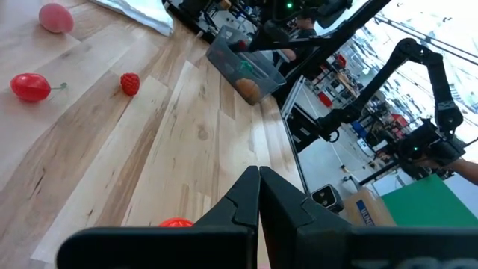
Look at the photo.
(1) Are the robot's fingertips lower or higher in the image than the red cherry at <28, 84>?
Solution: Lower
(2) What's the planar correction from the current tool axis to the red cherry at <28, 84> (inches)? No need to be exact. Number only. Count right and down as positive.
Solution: -7, -1
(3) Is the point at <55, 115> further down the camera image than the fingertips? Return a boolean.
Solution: False
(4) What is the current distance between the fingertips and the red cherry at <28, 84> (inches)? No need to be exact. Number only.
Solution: 9
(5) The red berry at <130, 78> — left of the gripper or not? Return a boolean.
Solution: True
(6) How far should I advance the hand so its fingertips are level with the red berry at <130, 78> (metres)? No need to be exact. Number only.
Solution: 0.21
